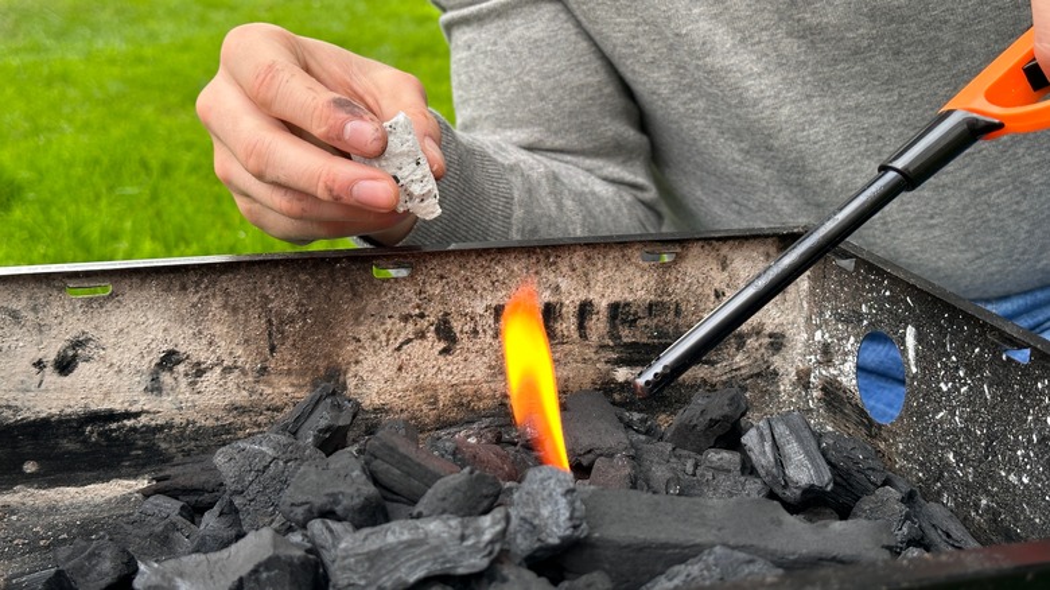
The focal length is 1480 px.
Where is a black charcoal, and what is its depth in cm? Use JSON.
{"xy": [333, 493], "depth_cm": 51.9}
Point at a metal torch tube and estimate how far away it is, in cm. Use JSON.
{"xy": [820, 240], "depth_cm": 52.9}
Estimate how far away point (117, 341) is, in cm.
60.3
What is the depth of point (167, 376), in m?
0.609
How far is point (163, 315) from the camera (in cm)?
60.5
